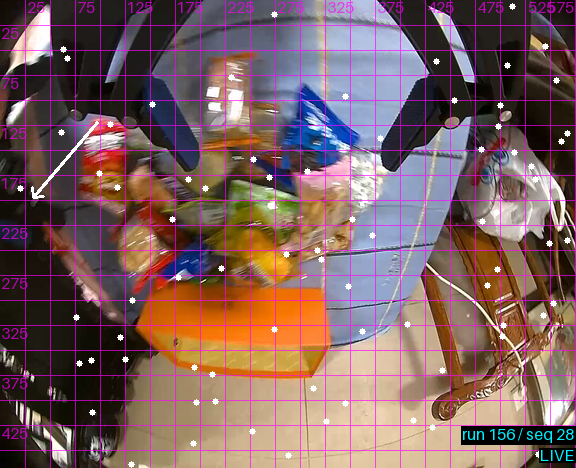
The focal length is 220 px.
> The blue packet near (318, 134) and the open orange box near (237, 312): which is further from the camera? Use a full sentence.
Comparing the blue packet near (318, 134) with the open orange box near (237, 312), the object at greater depth is the open orange box.
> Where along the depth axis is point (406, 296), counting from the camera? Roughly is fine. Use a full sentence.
Point (406, 296) appears at a camera distance of 44 cm.
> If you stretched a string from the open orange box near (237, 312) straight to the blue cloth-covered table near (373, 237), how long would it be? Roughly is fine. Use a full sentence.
The straight-line distance between the open orange box near (237, 312) and the blue cloth-covered table near (373, 237) is 25 cm.
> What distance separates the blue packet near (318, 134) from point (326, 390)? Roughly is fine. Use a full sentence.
Between the blue packet near (318, 134) and point (326, 390), the distance is 53 cm.
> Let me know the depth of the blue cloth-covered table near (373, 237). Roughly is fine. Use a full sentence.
The camera depth at the blue cloth-covered table near (373, 237) is 33 cm.
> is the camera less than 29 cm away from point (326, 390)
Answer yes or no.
no
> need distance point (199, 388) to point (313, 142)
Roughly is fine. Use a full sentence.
A string stretched from point (199, 388) to point (313, 142) would measure 59 cm.
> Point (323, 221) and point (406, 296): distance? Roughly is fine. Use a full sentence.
In the real scene, point (323, 221) and point (406, 296) are separated by 36 cm, point to point.
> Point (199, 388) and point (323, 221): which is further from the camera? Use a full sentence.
Depth comparison of point (199, 388) and point (323, 221): the farther is point (199, 388).
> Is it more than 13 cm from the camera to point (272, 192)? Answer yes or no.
yes
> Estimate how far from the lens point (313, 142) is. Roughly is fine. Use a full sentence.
From the viewpoint of this photo, point (313, 142) is 19 cm away.
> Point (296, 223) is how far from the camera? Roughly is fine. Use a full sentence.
The camera is separated from point (296, 223) by 25 cm.
